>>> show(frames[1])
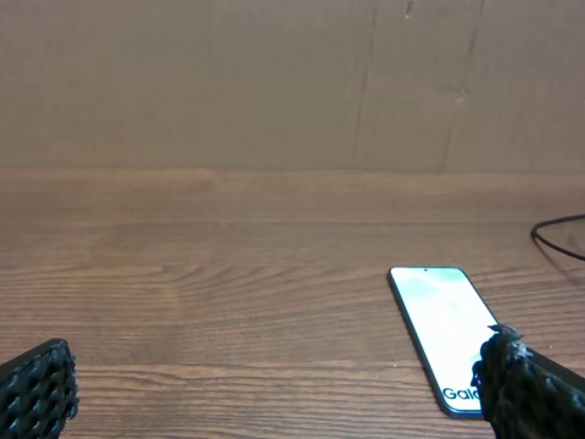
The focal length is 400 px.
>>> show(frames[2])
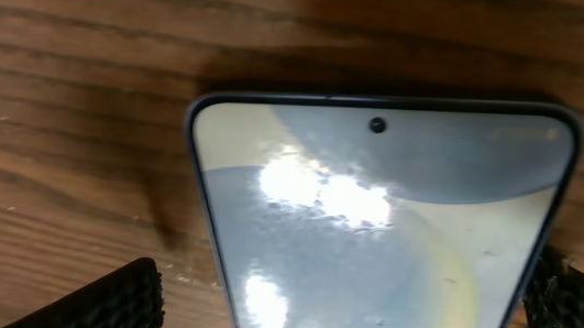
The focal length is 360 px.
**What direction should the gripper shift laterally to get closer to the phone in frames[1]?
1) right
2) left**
1

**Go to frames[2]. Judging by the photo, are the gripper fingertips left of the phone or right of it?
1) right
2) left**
2

